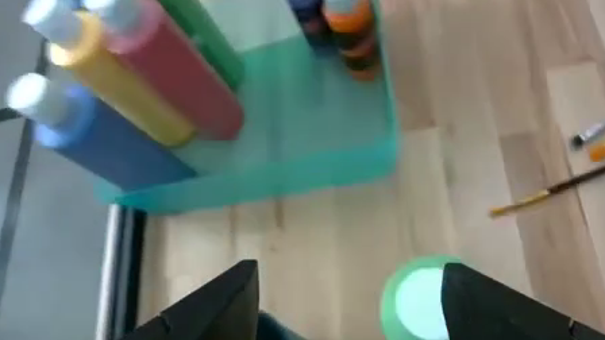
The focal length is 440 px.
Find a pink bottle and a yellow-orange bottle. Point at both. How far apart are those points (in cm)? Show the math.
Pink bottle: pixel (149, 41), depth ≈ 29.7 cm
Yellow-orange bottle: pixel (70, 29), depth ≈ 30.3 cm
Gap across the image ≈ 5.8 cm
Depth gap = 30.3 − 29.7 = 0.6 cm
Distance = √(gap across the image² + depth gap²) = √(5.8² + 0.6²) = 5.8 cm
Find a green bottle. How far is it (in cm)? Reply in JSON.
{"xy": [181, 6], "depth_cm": 34.5}
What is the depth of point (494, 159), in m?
0.337
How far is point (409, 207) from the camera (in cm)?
34.7
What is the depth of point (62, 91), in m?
0.287
